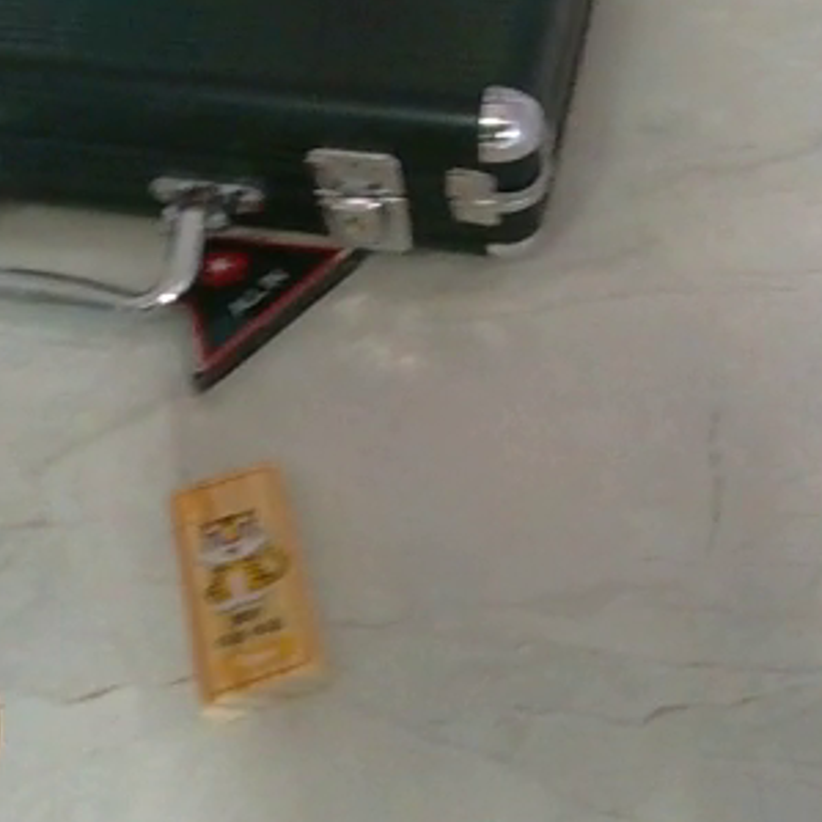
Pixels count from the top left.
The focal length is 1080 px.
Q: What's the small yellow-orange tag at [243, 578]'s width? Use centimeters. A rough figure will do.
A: 3 centimeters
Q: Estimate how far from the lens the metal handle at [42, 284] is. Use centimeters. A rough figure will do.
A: 33 centimeters
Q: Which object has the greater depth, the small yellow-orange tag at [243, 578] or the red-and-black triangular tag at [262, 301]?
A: the red-and-black triangular tag
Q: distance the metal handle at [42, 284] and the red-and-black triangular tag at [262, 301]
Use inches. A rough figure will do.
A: 3 inches
